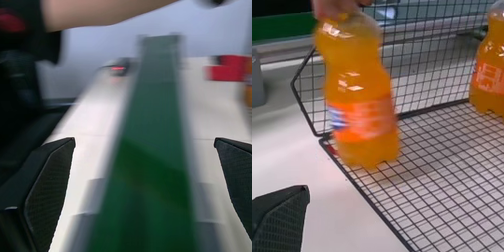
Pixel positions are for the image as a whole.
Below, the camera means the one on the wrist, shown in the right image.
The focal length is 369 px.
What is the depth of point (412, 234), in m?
0.302
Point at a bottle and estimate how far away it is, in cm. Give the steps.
Pixel: (358, 102)
Edges: (345, 13), (370, 168)
Size in pixels = sqrt((370 - 345)^2 + (168 - 13)^2) = 157 px
Actual size: about 13.4 cm
Distance from the camera = focal length * actual size / size in pixels = 369 * 13.4 / 157 = 31.5 cm
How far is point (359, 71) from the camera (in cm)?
29.2
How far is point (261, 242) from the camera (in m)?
0.071
